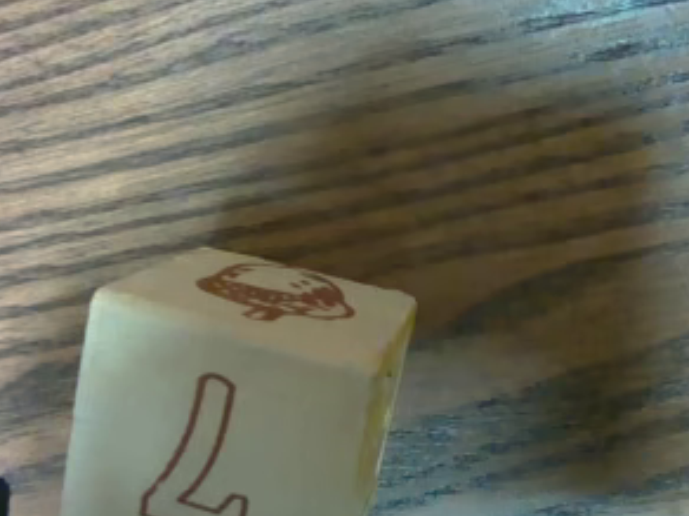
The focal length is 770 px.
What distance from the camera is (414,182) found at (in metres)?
0.10

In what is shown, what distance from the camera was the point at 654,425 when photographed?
98 mm

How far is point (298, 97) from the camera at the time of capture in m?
0.10

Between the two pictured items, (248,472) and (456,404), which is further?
(456,404)

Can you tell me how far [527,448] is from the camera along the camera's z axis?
0.337ft

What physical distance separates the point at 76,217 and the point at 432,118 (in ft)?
0.17

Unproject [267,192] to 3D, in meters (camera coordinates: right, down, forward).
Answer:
(-0.010, -0.009, 0.105)

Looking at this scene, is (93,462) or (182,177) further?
(182,177)

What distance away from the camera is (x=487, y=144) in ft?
0.32

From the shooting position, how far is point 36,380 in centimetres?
11.8

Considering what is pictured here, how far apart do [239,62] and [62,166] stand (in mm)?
30

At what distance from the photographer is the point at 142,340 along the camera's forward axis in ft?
0.26

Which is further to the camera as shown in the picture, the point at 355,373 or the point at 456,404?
the point at 456,404

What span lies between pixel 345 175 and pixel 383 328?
2.6 centimetres

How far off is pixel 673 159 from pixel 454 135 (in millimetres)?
28

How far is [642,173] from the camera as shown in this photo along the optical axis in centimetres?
9.4

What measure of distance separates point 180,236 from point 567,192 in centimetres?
5.3

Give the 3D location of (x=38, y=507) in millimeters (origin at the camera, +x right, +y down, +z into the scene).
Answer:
(-46, 38, 121)

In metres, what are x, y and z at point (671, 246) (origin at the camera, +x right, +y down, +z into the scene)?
(0.042, -0.001, 0.094)

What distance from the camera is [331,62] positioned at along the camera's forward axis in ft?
0.33
